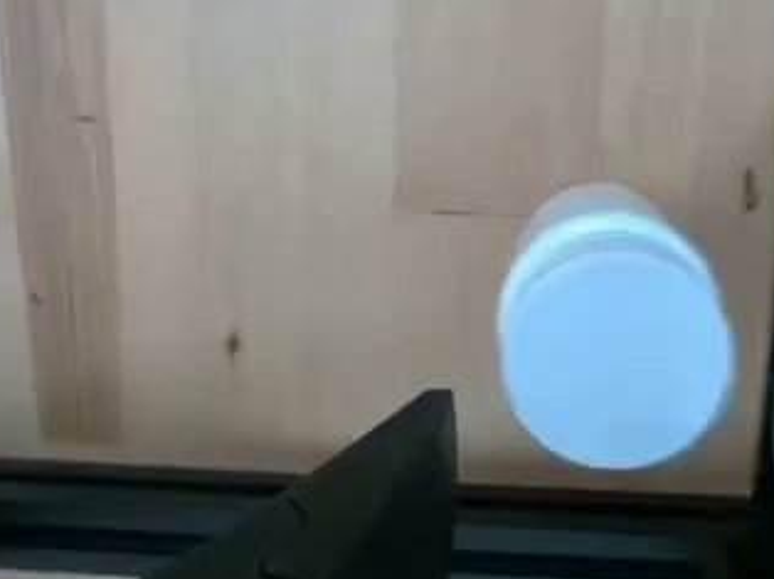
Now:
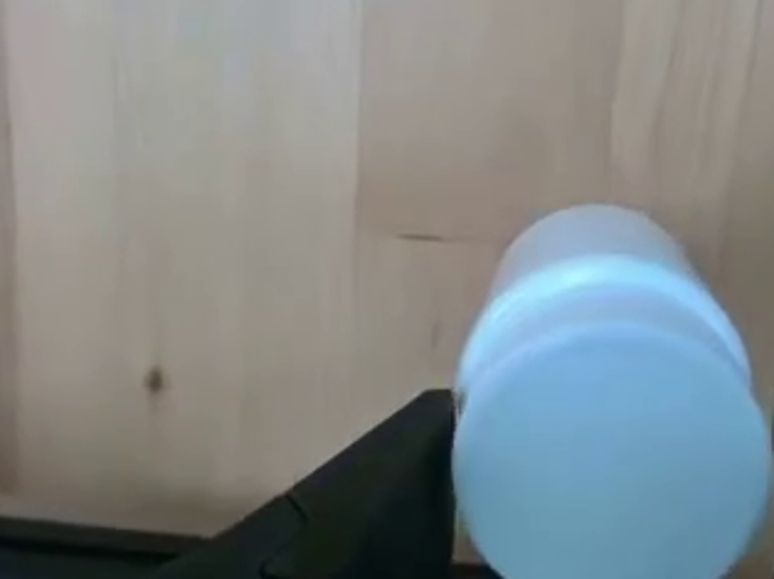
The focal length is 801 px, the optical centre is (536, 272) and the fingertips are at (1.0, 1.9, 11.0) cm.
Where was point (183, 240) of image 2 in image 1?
[255, 225]
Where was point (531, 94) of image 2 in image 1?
[534, 93]
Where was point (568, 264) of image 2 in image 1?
[570, 223]
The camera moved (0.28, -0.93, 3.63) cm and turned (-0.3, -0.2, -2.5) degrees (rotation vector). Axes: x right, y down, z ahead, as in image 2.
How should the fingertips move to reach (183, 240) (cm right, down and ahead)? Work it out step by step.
Match in image 1: (255, 225)
Lens distortion: small
Corrected for the turn = (255, 225) rotated by (0.3, 0.2, 2.5) degrees = (260, 209)
Shift in x = 260 − 183 = 77 px
Pixels from centre = 260 − 536 = -276 px
Depth = (focal length × move right − pixels from centre × move ahead) ÷ shift = (801 × 0.28 − (-276) × 3.63) ÷ 77 = (224.28 − (-1001.88)) ÷ 77 = 1226.16 ÷ 77 = 15.9 cm
Right of the camera = (x − centre x) × depth ÷ focal length = (183 − 536) × 15.9 ÷ 801 = -7.0 cm
Down from the camera = (y − centre y) × depth ÷ focal length = (240 − 272) × 15.9 ÷ 801 = -0.6 cm
From the fingertips = (right, down, depth) − fingertips = (-7.0, -0.6, 15.9) − (1.0, 1.9, 11.0) = (-8.0, -2.5, 4.9) cm
Between the fingers? no
